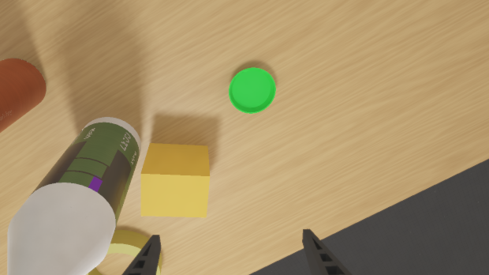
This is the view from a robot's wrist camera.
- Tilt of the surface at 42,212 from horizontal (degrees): 64
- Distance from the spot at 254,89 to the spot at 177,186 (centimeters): 13.2
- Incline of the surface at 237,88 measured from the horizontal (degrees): 1
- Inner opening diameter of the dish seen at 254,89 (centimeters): 4.9
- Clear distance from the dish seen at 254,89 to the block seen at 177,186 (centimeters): 5.8
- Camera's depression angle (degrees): 63
